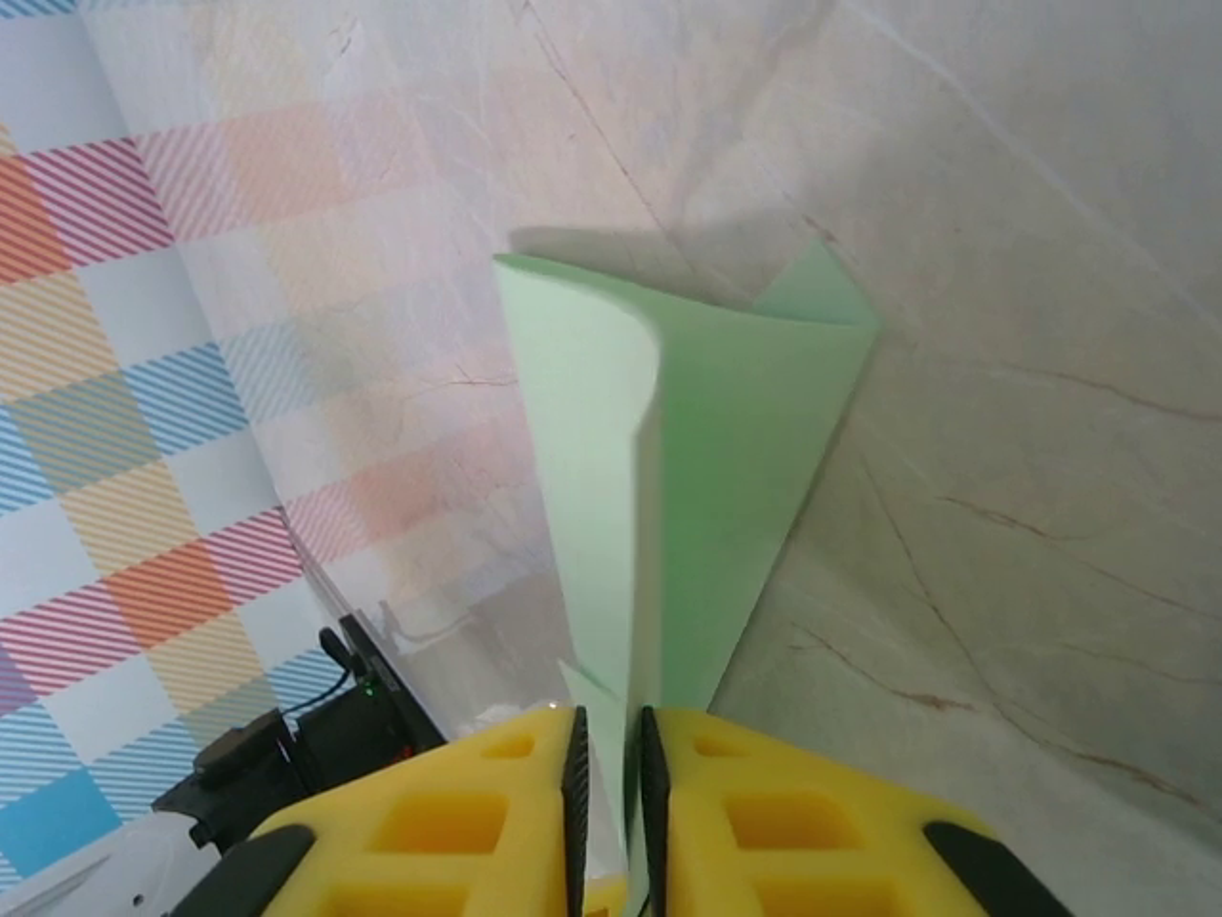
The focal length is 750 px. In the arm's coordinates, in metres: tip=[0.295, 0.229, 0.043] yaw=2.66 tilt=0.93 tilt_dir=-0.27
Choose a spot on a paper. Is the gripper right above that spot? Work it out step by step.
Paper: at (684, 415)
Spot straight below the gripper: (808, 609)
Gap right in the image ≈ -0.023 m
Gap up in the image ≈ 0.024 m
Image right, in the arm's axes = (cos(yaw), sin(yaw)) = (cos(2.66), sin(2.66)) = (-0.886, 0.463)
Image up, in the arm's axes = (-sin(yaw), cos(yaw)) = (-0.463, -0.886)
Move = gap right · image right + gap up · image up = -0.023 · (-0.886, 0.463) + 0.024 · (-0.463, -0.886) = (0.009, -0.032) m
Goal = tip + move = (0.295, 0.229) + (0.009, -0.032) = (0.304, 0.197) m
Distance to move = √(0.009² + (-0.032)²) = 0.033 m
Lined up (within 0.02 m)? 0.033 ≥ 0.02, so no
